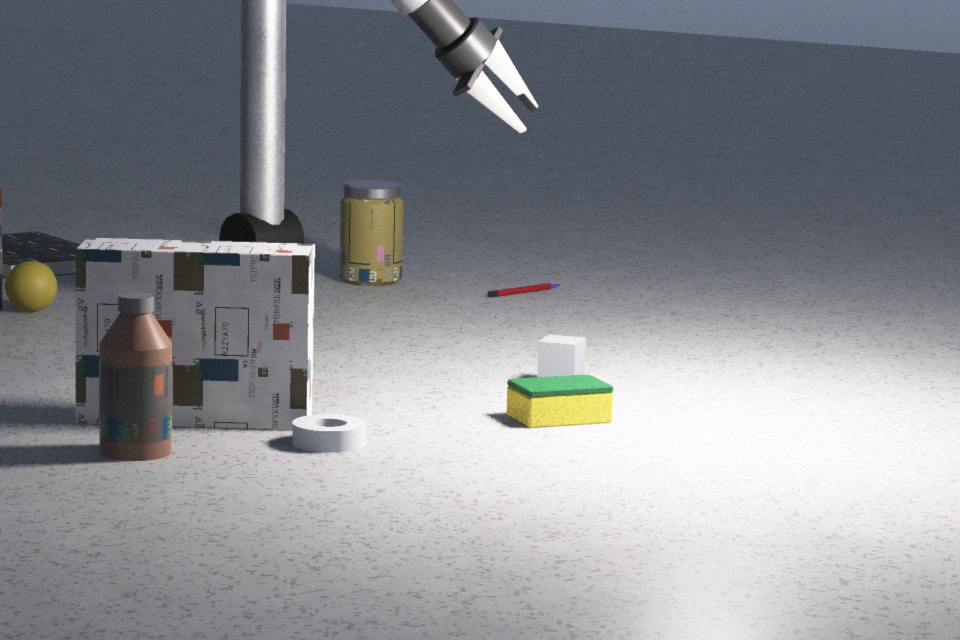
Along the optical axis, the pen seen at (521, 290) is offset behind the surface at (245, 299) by 0.7 m.
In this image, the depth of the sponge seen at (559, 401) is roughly 2.3 m.
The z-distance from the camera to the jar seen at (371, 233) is 2.9 m.
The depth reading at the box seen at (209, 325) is 2.2 m.
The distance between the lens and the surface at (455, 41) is 2.3 m.
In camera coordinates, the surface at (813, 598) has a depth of 1.8 m.
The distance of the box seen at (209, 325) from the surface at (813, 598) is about 0.7 m.
